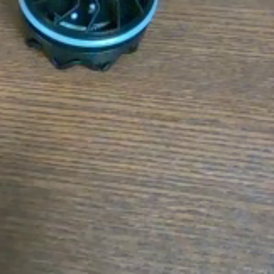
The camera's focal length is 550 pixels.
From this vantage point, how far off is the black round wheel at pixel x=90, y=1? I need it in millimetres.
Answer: about 204 mm
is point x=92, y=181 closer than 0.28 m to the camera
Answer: yep
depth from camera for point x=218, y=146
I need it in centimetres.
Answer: about 21.5 cm
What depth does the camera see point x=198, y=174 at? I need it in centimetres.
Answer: about 20.9 cm
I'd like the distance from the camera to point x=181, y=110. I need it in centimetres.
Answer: about 21.9 cm
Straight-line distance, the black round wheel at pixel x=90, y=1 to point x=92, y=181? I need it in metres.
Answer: about 0.066 m
